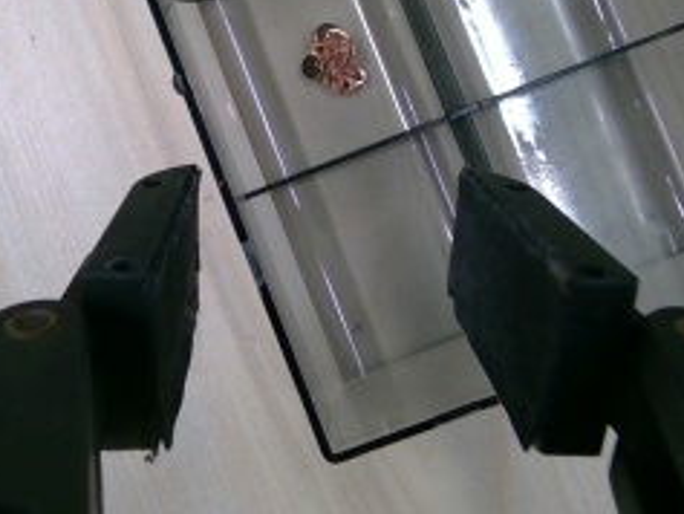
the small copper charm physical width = 0.7 inches.
